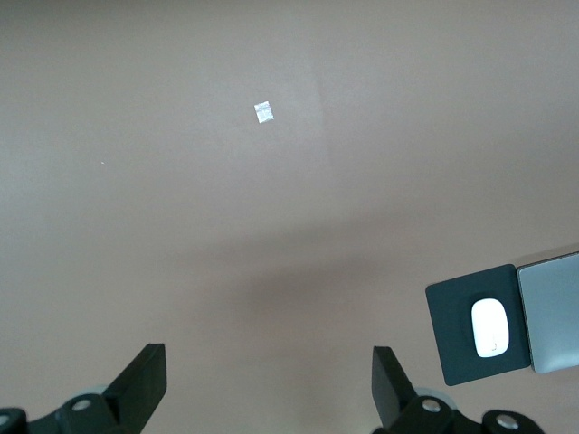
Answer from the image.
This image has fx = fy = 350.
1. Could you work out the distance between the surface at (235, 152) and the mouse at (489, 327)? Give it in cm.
54.3
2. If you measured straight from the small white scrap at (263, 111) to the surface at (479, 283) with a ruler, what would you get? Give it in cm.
47.9
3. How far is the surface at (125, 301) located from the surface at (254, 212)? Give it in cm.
28.2
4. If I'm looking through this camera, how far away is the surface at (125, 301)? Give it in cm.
62.0
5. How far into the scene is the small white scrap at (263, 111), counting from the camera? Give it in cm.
56.6
